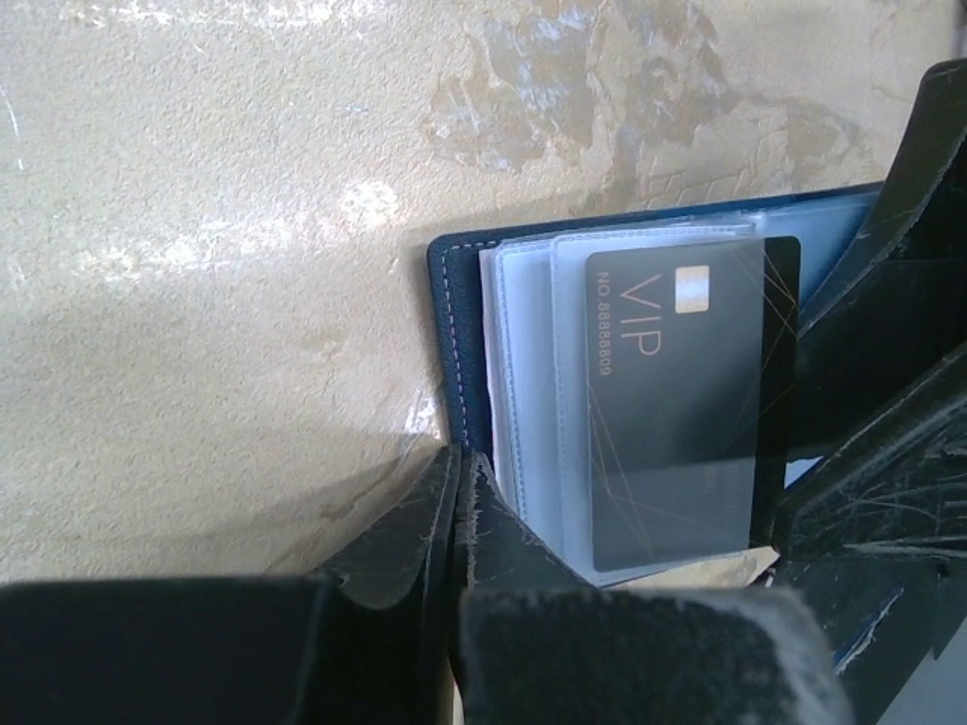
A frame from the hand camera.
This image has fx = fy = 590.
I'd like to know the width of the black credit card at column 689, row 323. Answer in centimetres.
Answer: ~5.4 cm.
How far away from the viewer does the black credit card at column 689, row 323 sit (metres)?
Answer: ~0.151 m.
